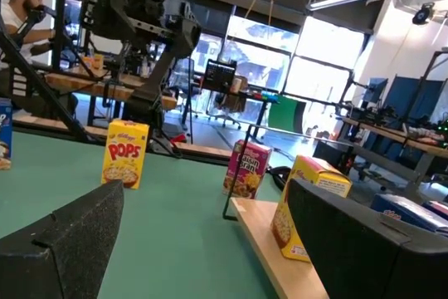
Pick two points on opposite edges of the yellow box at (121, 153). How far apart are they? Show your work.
Physical size ~ 7.9 cm
Opposite edges: (105, 150), (143, 157)
Size in the image = sqrt((143 - 105)**2 + (157 - 150)**2) = 39 px
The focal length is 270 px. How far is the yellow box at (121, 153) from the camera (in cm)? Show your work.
Distance from the camera = focal length * physical size / size in the image = 270 * 7.9 / 39 = 54.7 cm
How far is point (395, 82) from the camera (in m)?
3.571
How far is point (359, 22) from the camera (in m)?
3.826
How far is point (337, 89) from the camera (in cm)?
414.7
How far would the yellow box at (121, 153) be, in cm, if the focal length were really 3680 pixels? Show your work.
Distance from the camera = focal length * physical size / size in the image = 3680 * 7.9 / 39 = 745.4 cm
